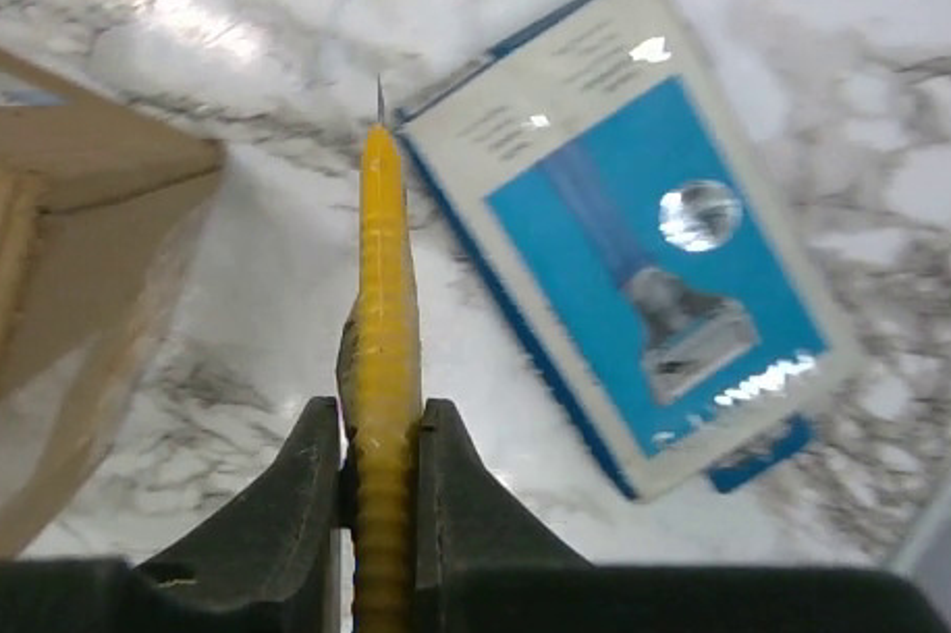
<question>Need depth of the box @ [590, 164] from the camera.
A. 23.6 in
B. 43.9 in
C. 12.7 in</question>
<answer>C</answer>
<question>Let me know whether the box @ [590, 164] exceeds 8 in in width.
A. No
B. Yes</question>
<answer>A</answer>
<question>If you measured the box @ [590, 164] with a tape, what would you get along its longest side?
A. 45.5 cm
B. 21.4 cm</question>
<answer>B</answer>
